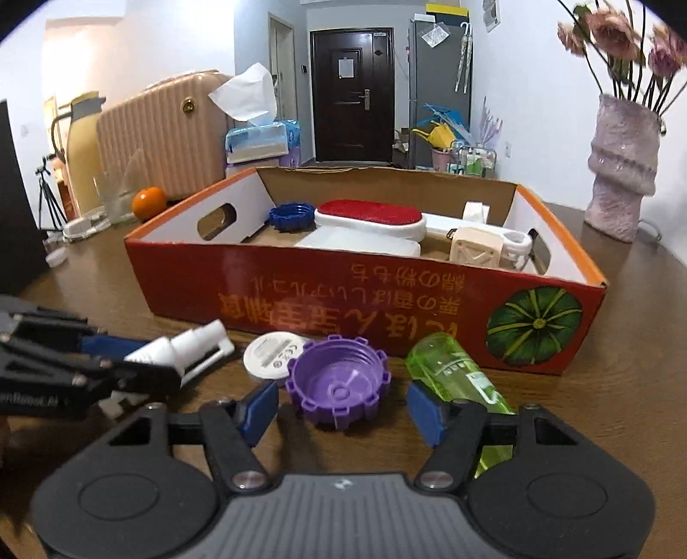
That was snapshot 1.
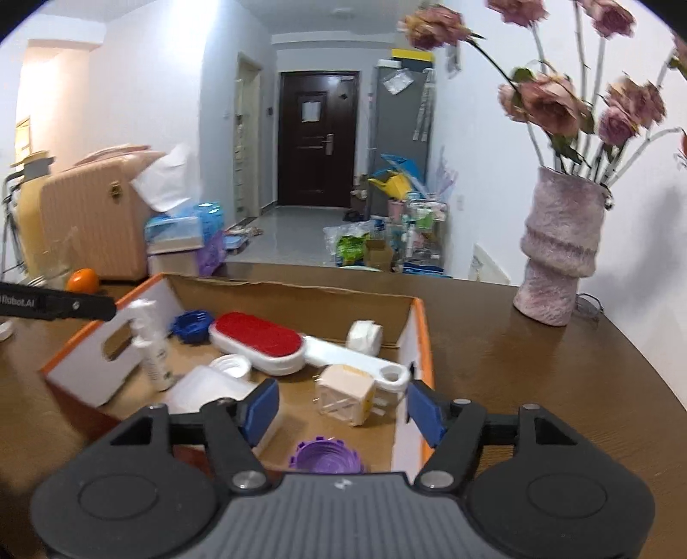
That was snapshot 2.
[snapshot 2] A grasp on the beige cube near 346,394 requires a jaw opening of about 5.0 centimetres.
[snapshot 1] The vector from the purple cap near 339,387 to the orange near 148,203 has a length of 47.0 centimetres.
